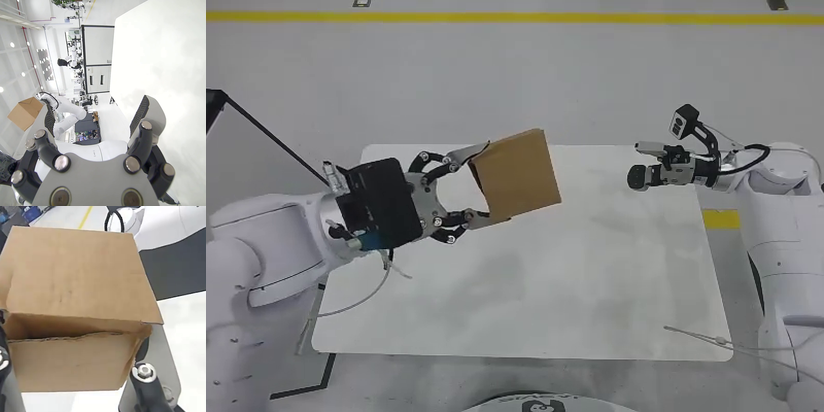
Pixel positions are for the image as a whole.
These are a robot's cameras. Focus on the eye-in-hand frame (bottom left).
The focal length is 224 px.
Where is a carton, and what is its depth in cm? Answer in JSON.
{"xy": [73, 292], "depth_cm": 10.5}
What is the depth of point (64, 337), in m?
0.104
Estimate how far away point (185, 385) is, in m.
0.556
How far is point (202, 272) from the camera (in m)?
1.249
